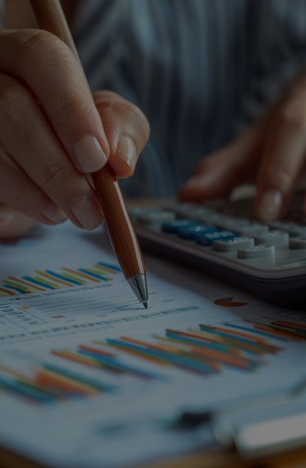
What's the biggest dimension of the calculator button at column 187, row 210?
2.0 cm
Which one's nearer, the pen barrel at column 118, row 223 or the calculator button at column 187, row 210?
The pen barrel
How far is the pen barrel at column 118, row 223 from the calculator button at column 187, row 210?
11.5 cm
